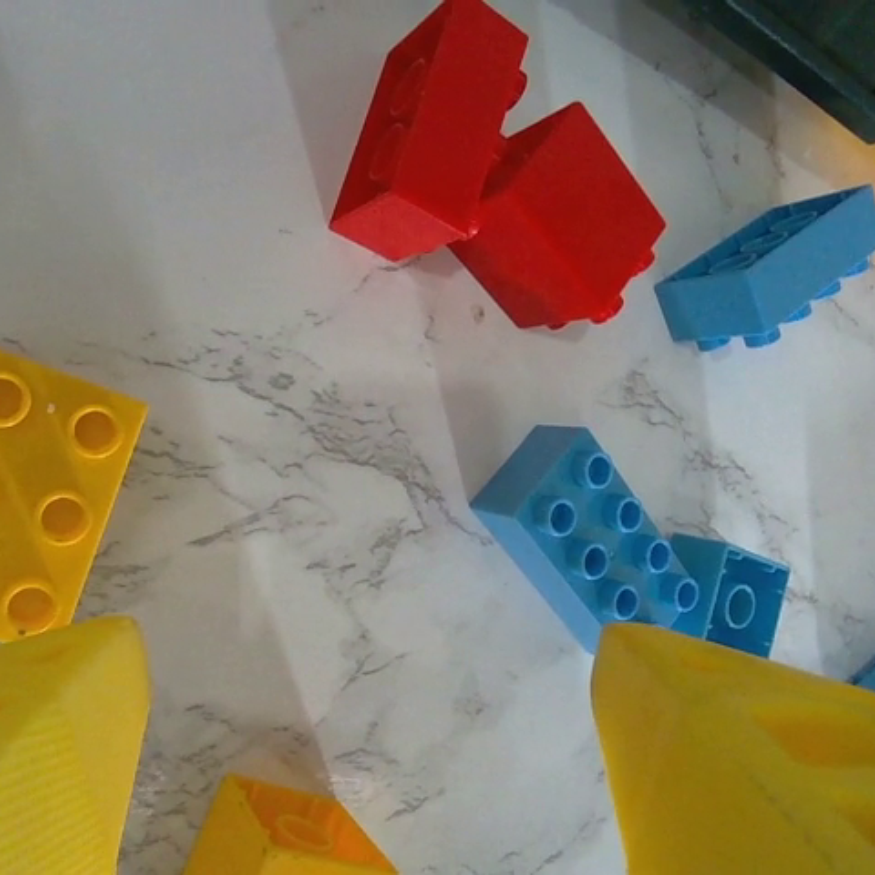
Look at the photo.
Told to pick the object farther left in the photo, which should the robot choose: the red lego at (449, 82) or the blue lego at (757, 283)?
Answer:
The red lego
Which way do you tap the red lego at (449, 82), left or right in this view, to open the gap between it and the blue lego at (757, 283)?
Answer:
Left
If the image is covered over from the bottom upward, is the blue lego at (757, 283) hidden before the red lego at (449, 82)?
Answer:
Yes
Suppose you tipped the photo onto its side so its top edge faced right. Which of the red lego at (449, 82) or the blue lego at (757, 283) would sit nearer the left edge?
Answer:
The blue lego
